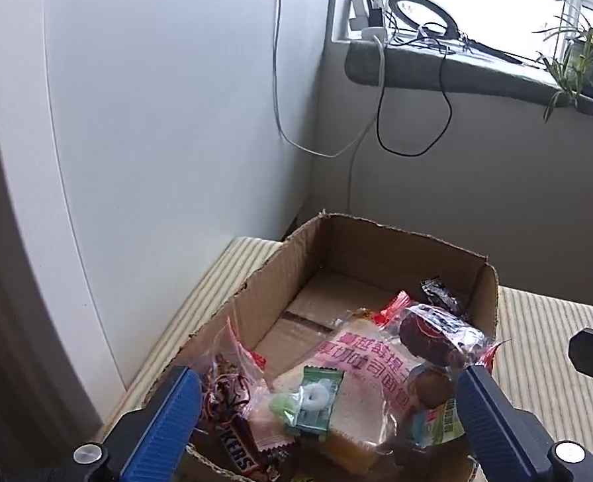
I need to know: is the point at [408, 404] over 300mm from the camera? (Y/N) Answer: N.
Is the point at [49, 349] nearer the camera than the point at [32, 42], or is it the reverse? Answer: point at [32, 42]
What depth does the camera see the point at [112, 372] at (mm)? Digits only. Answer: 254
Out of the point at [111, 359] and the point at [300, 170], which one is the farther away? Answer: point at [300, 170]
